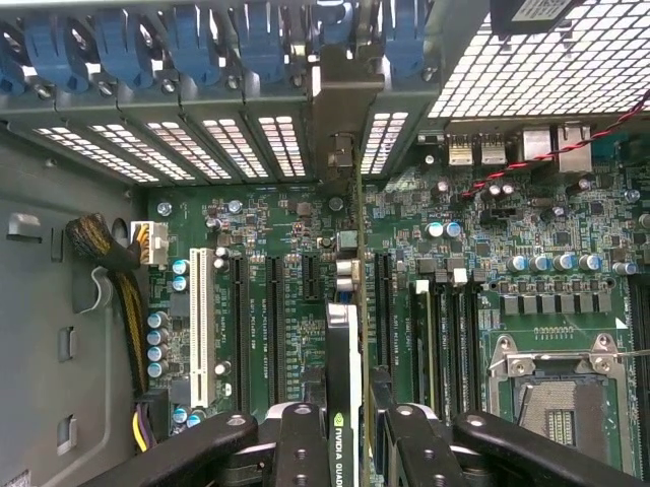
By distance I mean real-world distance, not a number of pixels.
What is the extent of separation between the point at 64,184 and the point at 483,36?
6.95 inches

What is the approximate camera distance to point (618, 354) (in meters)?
0.223

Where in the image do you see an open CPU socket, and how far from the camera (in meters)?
(558, 396), 0.222 meters

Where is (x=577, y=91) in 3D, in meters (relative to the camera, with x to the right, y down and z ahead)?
(0.111, -0.069, 0.173)

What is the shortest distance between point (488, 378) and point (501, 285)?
5.3cm

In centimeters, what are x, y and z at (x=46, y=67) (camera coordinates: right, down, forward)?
(-8.2, -5.4, 11.7)

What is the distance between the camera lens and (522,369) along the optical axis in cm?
22.2

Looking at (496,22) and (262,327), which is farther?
(262,327)

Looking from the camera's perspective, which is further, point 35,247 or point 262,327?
point 262,327

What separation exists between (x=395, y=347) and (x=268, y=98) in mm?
156

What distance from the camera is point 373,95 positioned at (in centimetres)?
12.6

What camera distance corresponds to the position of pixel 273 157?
18.8 cm

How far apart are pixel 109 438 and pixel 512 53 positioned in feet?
0.824

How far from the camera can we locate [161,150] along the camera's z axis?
0.567 ft

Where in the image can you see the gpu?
[343, 376]

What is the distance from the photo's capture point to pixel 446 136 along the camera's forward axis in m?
0.214

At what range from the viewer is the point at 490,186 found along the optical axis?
223 mm

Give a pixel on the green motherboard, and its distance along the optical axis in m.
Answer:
(284, 233), 0.234 m

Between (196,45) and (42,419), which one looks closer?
(196,45)

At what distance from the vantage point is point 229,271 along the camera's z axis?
9.09 inches
